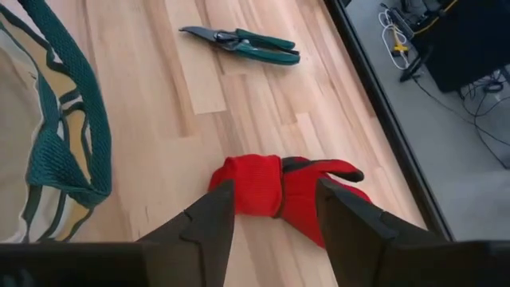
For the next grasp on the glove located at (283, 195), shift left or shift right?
right
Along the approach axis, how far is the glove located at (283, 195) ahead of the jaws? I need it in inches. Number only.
5.4
